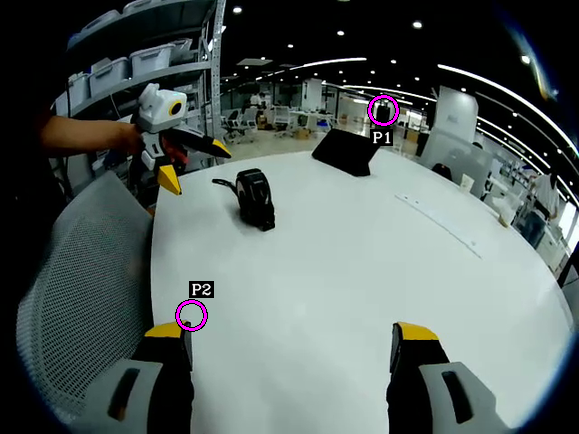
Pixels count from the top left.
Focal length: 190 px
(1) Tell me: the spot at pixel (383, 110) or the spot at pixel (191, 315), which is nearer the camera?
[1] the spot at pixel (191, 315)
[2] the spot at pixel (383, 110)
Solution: 1
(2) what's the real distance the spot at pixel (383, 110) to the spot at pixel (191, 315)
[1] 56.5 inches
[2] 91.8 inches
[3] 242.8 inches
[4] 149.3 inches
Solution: 3
